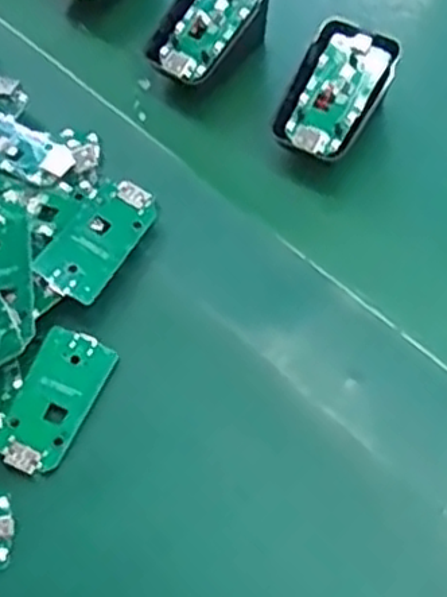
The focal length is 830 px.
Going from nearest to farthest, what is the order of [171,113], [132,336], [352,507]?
[352,507] → [132,336] → [171,113]

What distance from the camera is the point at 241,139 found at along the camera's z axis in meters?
0.445

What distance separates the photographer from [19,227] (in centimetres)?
37.8

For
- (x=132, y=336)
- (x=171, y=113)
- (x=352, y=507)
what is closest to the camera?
(x=352, y=507)

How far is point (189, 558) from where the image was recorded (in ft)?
1.092

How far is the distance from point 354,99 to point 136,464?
0.203 metres

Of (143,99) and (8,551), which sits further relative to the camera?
(143,99)

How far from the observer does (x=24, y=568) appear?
330 mm

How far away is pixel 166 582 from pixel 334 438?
0.090 meters

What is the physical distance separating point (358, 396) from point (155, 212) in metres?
0.131

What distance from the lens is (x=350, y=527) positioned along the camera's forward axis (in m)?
0.329

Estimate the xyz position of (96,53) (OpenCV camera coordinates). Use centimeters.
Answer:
(-7.3, -14.0, 48.5)

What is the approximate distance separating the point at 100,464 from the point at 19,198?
131 millimetres

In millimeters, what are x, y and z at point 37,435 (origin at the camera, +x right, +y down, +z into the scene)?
(-78, 58, 348)

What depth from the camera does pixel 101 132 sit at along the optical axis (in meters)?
0.429

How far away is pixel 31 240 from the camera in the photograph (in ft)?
1.236

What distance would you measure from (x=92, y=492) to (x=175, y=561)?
0.045 metres

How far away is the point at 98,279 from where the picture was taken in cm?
37.3

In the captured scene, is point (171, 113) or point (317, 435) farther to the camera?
point (171, 113)

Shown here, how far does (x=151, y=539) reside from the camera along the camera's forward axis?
336mm

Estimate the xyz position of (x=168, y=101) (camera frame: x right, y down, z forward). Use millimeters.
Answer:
(-29, -106, 456)

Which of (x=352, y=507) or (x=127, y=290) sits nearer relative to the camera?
(x=352, y=507)
